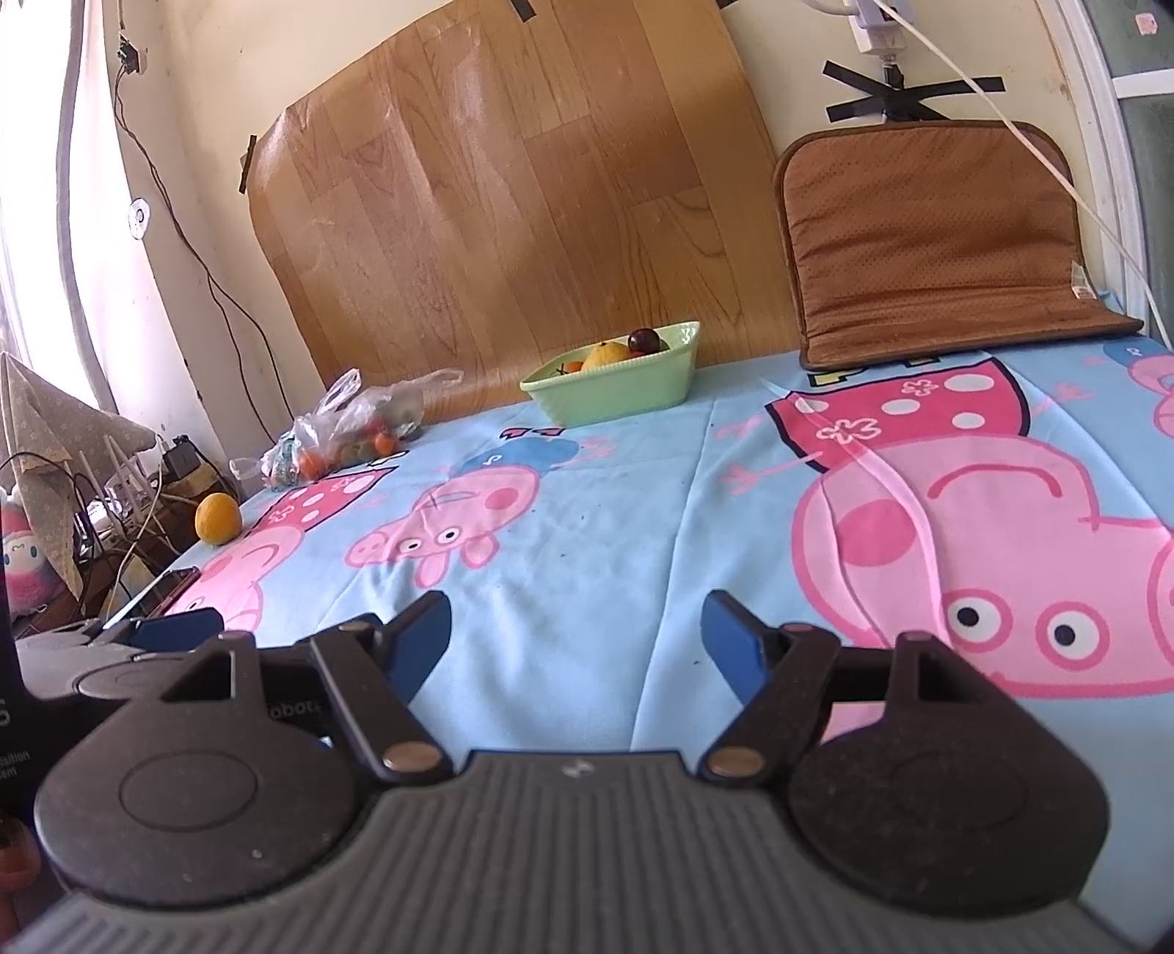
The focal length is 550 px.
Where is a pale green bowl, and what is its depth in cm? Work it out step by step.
Pixel: (650, 382)
Endpoints: (532, 397), (695, 359)
Size in pixels = √((695 − 532)² + (397 − 359)²) = 167 px
Physical size ≈ 15.0 cm
Depth = focal length × physical size / size in pixels = 550 × 15.0 / 167 = 49.4 cm
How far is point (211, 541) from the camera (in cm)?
53.5
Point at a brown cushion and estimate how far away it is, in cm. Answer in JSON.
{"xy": [927, 236], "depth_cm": 43.8}
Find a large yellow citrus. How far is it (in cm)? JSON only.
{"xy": [218, 514], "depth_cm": 53.7}
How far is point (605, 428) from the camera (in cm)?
46.9
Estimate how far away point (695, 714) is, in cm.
17.6
